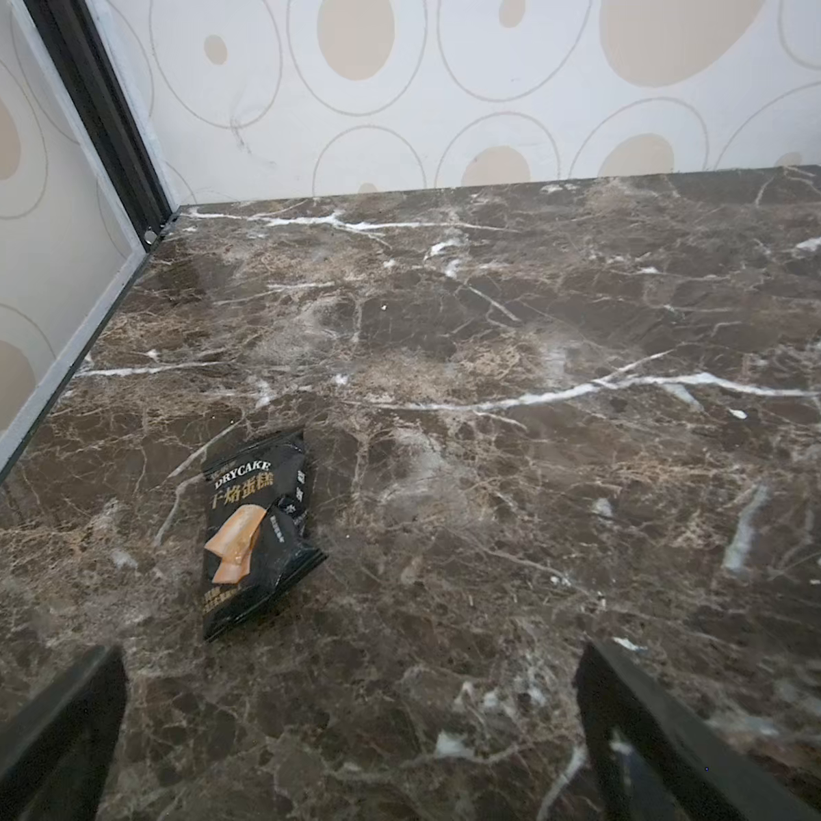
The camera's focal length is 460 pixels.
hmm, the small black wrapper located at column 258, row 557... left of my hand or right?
The answer is left.
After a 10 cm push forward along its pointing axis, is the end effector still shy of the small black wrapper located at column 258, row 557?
no
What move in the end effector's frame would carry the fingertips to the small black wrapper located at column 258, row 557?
Move the gripper 3.5 cm to the left, 3.5 cm down and 6.7 cm forward.
